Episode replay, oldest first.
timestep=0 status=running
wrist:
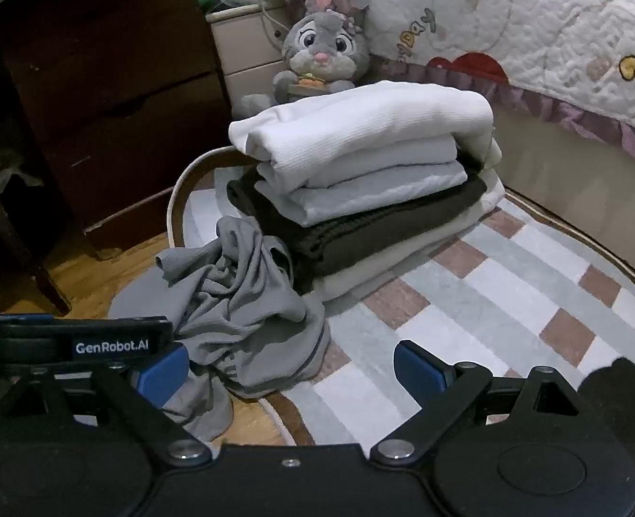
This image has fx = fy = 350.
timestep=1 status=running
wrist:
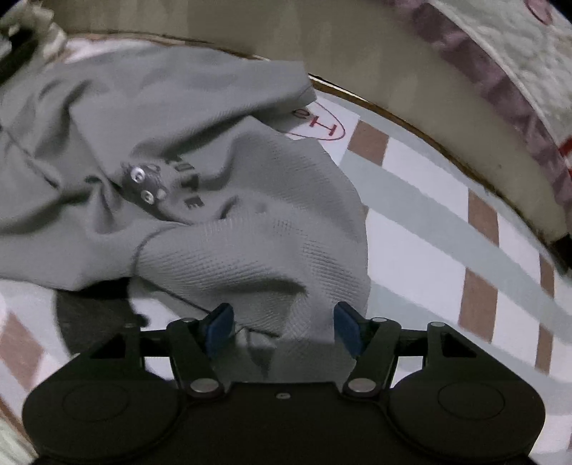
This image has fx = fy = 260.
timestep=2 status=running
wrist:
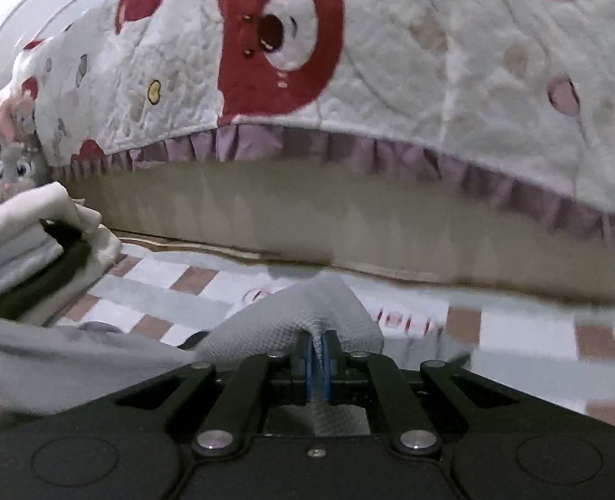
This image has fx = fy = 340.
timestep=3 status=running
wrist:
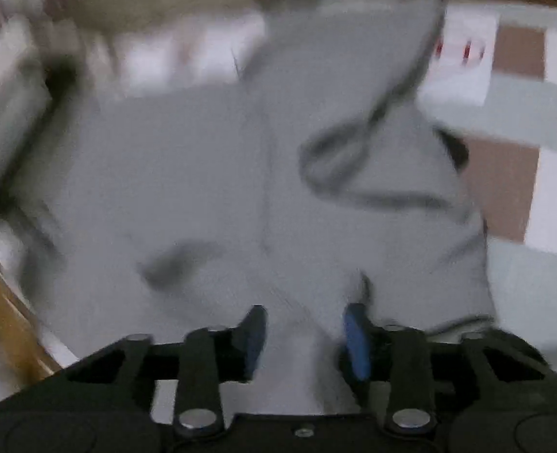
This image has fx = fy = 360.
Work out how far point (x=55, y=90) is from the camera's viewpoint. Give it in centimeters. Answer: roughly 52.3 cm
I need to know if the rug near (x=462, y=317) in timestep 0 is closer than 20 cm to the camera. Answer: no
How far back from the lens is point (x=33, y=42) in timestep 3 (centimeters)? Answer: roughly 45.5 cm
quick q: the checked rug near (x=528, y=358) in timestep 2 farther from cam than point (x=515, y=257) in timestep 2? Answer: no
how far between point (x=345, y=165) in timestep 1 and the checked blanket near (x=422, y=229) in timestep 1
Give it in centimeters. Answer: roughly 10.8 cm
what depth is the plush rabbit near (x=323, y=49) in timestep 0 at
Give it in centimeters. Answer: roughly 68.9 cm
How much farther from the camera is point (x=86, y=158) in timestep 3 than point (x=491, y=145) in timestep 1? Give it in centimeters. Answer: 25.8 cm
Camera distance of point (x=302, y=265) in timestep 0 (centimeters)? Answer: roughly 41.0 cm
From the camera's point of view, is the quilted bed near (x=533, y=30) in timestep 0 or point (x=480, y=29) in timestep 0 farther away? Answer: point (x=480, y=29) in timestep 0
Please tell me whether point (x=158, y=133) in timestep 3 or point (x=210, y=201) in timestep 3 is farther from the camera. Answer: point (x=158, y=133) in timestep 3
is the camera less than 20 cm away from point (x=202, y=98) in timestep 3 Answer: no
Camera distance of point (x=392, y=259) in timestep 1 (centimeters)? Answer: roughly 23.6 cm
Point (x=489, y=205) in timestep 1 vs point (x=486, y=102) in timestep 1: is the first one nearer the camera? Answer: no
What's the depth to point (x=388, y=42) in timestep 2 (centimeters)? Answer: roughly 32.4 cm
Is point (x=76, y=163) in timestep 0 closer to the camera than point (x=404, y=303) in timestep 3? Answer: no
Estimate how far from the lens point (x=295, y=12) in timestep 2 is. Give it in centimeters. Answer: roughly 34.4 cm
